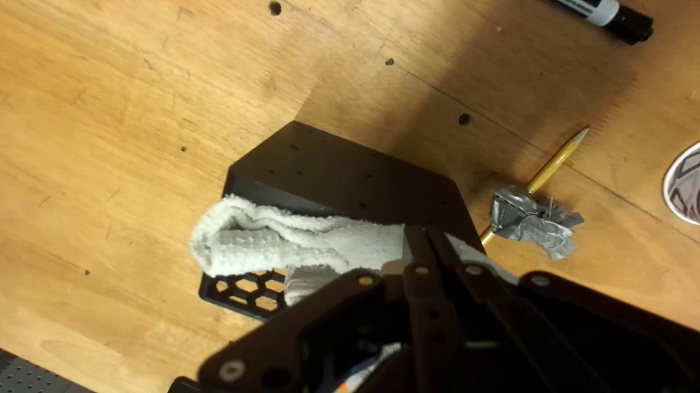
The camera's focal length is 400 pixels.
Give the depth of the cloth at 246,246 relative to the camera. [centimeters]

About 17 centimeters from the camera.

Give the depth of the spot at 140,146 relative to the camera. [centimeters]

About 33 centimeters from the camera.

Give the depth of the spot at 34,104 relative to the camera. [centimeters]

About 33 centimeters from the camera.

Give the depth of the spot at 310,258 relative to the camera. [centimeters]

About 19 centimeters from the camera.

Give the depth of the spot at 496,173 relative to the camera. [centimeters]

About 31 centimeters from the camera.

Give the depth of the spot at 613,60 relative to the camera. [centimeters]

About 27 centimeters from the camera.

